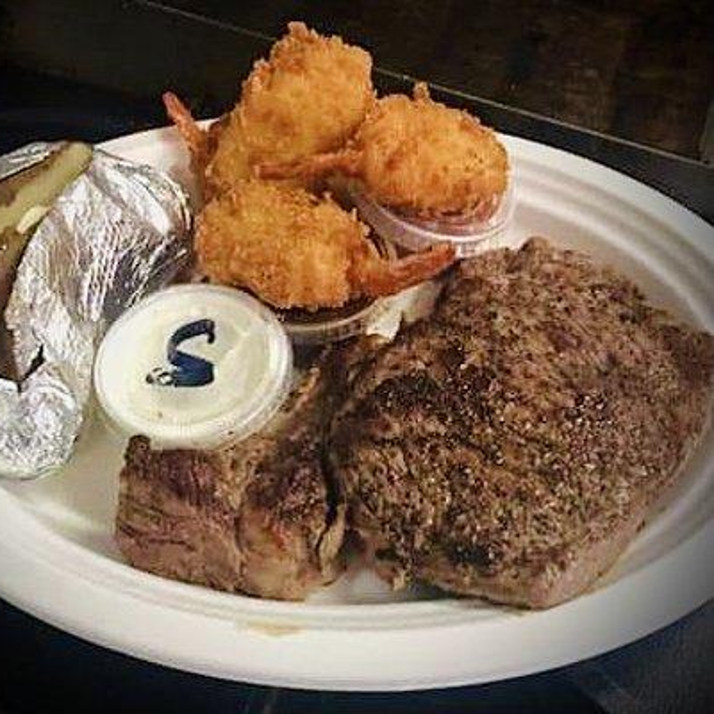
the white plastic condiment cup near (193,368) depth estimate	72 centimetres
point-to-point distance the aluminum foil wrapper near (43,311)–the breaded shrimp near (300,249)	10 centimetres
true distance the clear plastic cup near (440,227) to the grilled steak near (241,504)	15 centimetres
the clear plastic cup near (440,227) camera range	78 centimetres
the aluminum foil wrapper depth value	71 centimetres
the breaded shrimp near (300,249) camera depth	74 centimetres
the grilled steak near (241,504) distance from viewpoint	68 centimetres
